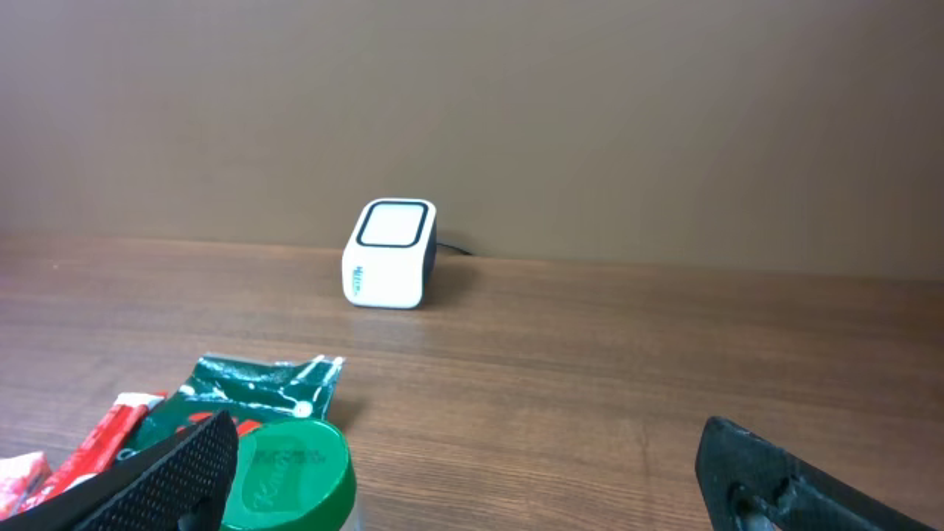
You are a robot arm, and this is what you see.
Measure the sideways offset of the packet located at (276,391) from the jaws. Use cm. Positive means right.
-14.8
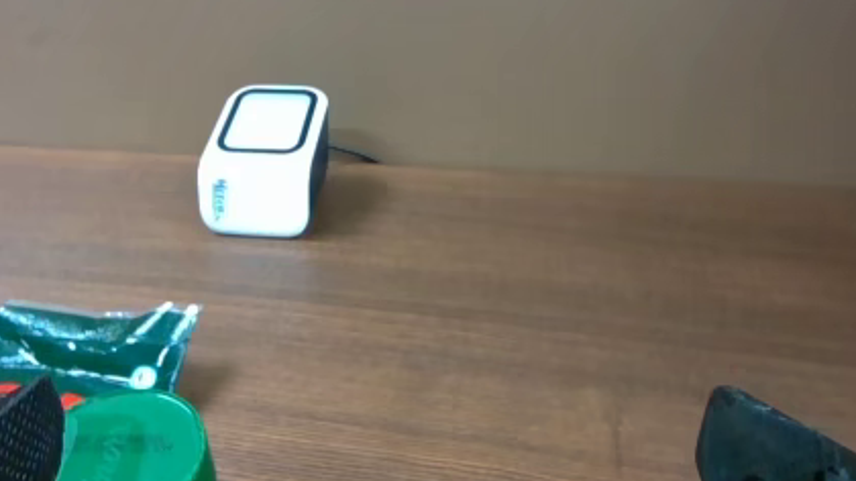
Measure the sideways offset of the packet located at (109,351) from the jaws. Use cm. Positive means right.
-15.2
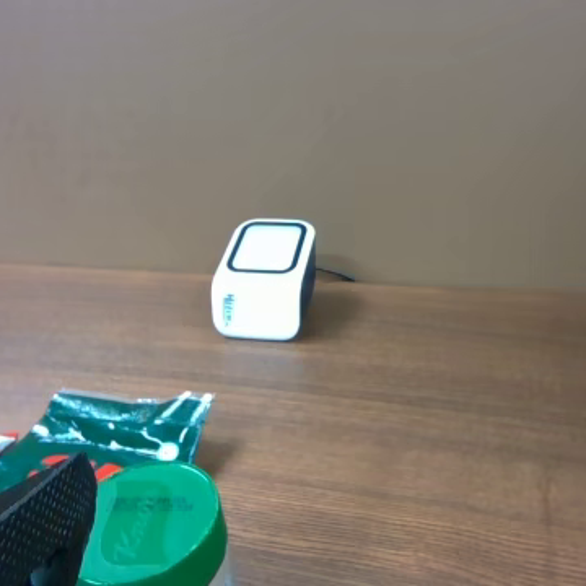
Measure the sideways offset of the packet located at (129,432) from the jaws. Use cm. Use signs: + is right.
-15.6
